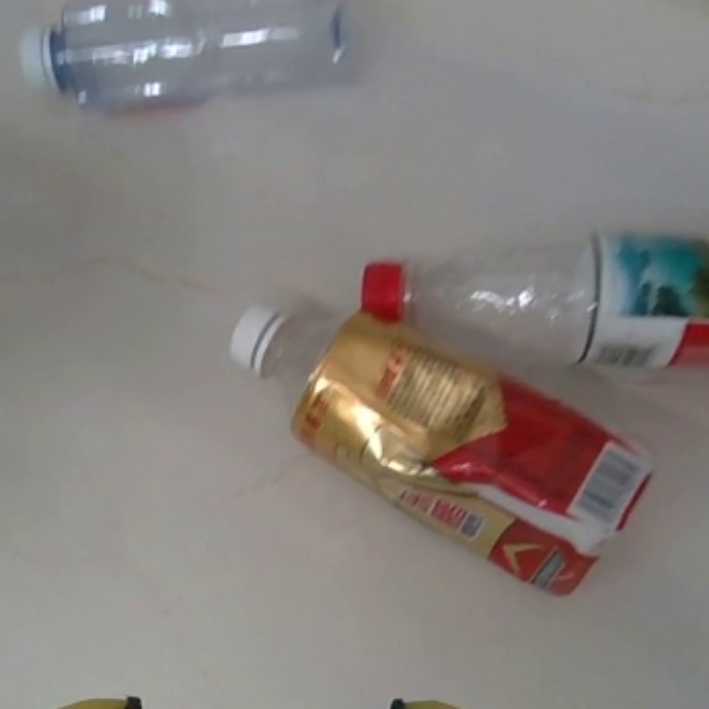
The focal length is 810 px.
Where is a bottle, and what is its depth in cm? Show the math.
Pixel: (140, 50)
Endpoints: (22, 66), (346, 24)
Span in the image = √((346 − 22)² + (66 − 24)²) = 327 px
True span ≈ 17.9 cm
Depth = focal length × true span ÷ span in the image = 810 × 17.9 ÷ 327 = 44.3 cm
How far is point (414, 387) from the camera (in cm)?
33.0
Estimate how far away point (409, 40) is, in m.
0.467
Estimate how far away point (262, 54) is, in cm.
44.1
